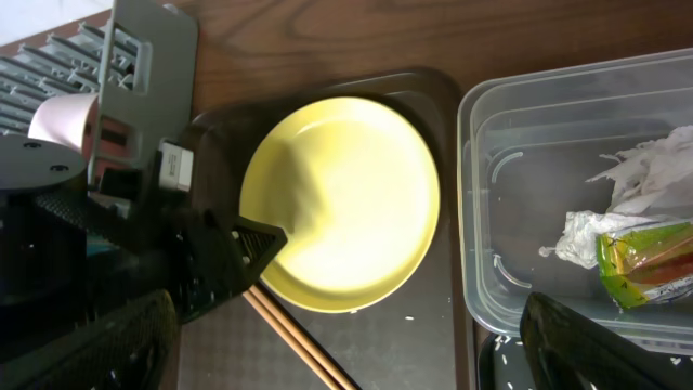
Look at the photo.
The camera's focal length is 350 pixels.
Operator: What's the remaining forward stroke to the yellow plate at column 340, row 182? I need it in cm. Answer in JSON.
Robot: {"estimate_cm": 22.4}
